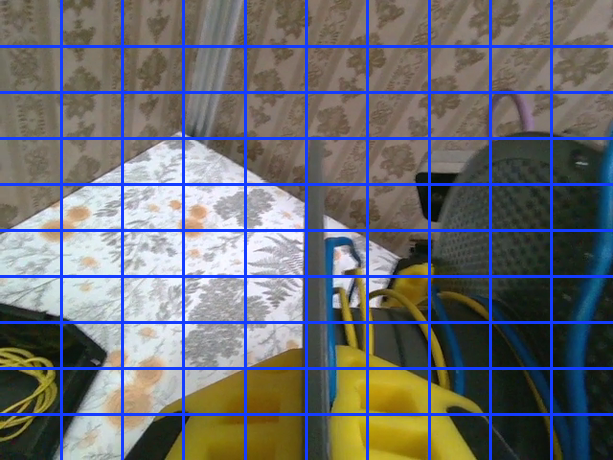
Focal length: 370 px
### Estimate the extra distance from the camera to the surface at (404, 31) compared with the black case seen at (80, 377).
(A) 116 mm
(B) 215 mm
(B)

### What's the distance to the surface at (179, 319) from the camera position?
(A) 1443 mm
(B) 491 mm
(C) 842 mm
(B)

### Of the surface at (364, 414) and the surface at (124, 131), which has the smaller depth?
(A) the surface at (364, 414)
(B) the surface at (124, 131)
(A)

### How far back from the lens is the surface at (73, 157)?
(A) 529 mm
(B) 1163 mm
(A)

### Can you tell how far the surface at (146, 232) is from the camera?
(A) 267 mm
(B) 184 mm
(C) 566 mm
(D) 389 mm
(C)

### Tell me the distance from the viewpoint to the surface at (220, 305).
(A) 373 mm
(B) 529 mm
(B)

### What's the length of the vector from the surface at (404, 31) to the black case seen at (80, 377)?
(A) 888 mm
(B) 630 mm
(B)

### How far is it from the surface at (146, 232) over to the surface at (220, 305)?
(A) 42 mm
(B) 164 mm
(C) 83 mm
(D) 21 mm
(B)

